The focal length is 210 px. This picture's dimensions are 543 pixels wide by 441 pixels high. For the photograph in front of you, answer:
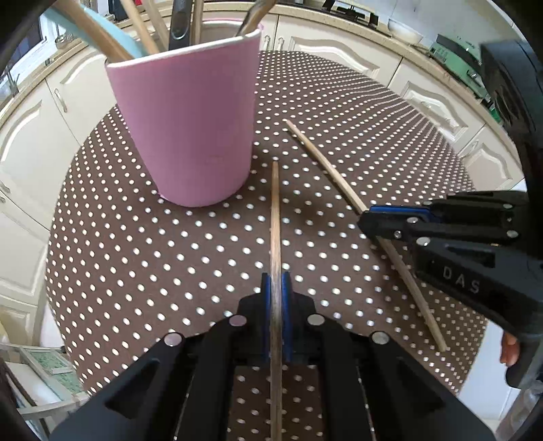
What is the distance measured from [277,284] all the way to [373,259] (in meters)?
0.08

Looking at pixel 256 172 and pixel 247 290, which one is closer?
pixel 247 290

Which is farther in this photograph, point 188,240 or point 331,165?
point 331,165

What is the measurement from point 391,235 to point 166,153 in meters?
0.15

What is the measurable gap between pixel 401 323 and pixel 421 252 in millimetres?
69

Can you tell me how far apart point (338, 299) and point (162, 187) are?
0.14 m

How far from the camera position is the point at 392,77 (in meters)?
0.46

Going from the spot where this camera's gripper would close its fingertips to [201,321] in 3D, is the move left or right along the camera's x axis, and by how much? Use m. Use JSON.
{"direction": "left", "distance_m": 0.043}

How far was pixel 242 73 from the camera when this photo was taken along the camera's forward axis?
73mm

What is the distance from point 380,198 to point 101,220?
0.24 meters

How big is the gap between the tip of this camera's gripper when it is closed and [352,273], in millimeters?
57

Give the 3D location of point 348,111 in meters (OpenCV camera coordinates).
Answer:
(0.094, -0.143, 0.220)

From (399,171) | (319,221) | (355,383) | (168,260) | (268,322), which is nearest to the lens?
(355,383)

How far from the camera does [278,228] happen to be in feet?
0.46

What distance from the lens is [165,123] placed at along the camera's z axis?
2.92 inches

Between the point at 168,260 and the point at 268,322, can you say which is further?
the point at 168,260

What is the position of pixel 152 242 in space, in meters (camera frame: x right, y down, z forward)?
(-0.083, 0.011, 0.126)

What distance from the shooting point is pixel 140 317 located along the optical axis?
10.5 centimetres

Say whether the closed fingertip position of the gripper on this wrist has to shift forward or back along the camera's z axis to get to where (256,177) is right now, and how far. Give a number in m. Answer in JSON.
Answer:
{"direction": "forward", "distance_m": 0.029}

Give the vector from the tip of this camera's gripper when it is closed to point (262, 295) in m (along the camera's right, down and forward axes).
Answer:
(-0.005, -0.001, -0.031)

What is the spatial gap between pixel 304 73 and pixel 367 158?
0.18 meters

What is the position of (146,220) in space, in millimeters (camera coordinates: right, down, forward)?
(-92, -5, 132)

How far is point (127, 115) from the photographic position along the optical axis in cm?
7.1

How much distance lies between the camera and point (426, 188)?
0.617ft

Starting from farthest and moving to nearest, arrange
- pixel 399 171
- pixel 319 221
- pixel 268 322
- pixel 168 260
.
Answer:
pixel 399 171 → pixel 319 221 → pixel 168 260 → pixel 268 322

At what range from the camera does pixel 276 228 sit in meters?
0.14

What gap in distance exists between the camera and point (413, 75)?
413mm
